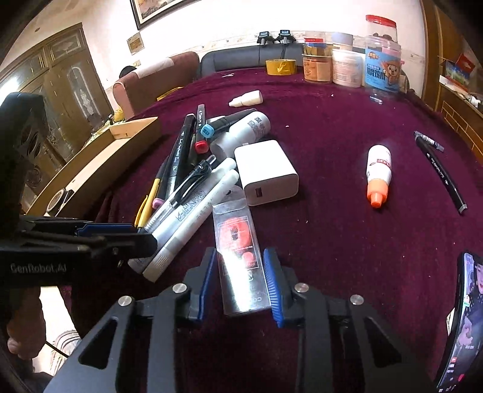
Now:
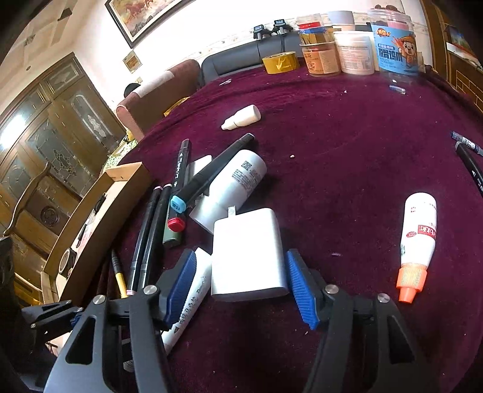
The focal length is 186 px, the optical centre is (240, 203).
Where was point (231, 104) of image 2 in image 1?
[235, 91]
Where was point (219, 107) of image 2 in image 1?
[223, 91]
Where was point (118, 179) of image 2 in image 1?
[121, 136]
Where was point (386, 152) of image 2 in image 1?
[358, 133]
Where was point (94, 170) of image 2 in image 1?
[76, 145]
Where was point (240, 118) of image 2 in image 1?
[247, 98]
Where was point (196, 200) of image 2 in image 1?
[219, 134]
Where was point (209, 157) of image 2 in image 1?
[223, 117]
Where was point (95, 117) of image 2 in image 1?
[87, 93]
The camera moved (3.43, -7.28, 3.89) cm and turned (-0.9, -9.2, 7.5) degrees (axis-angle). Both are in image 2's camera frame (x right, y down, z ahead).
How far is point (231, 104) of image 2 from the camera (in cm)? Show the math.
In image 1: (235, 91)
Lens distortion: too large to triangulate
Depth by eye ≈ 36.4 cm
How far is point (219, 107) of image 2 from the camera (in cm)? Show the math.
In image 1: (223, 91)
Lens distortion: too large to triangulate
Depth by eye ≈ 38.3 cm
